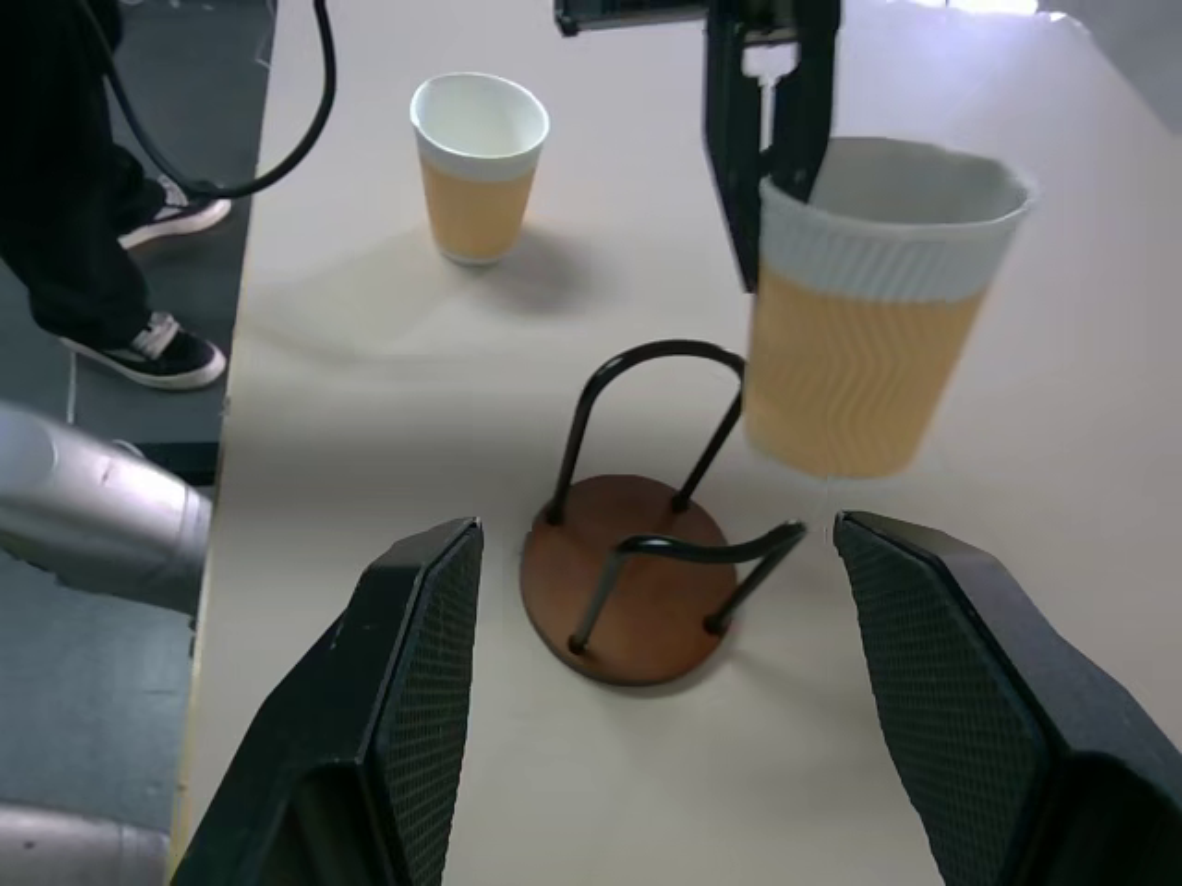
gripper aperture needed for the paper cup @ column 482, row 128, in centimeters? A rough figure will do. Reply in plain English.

Roughly 6 centimeters.

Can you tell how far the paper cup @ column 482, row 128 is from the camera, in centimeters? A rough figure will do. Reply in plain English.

Close to 43 centimeters.

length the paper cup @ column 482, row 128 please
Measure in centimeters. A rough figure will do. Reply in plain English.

Probably 11 centimeters.

